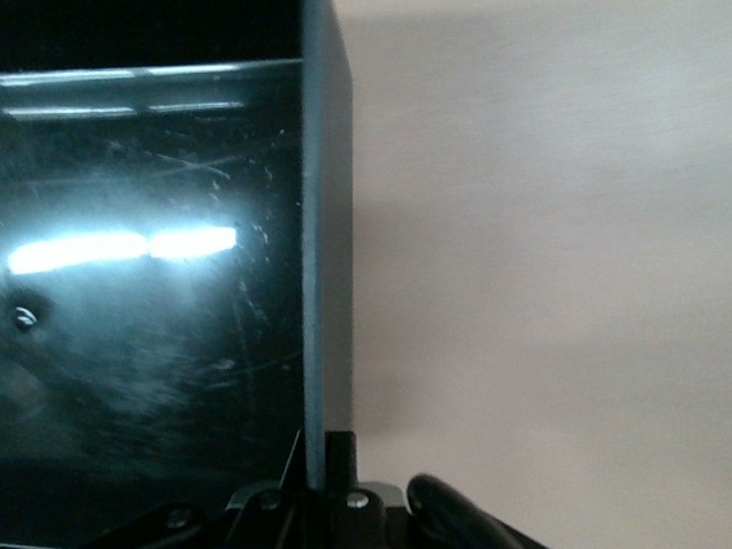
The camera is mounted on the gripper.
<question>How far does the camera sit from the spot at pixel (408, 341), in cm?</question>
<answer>Close to 25 cm.</answer>
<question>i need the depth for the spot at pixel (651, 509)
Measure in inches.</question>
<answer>It's 10 in away.</answer>
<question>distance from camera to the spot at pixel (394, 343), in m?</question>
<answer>I'd estimate 0.25 m.</answer>
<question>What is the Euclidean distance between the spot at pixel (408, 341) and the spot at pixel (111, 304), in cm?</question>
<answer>~14 cm</answer>
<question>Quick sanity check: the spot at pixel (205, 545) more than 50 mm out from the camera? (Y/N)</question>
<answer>Y.</answer>
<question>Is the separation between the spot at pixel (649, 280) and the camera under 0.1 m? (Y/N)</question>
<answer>N.</answer>
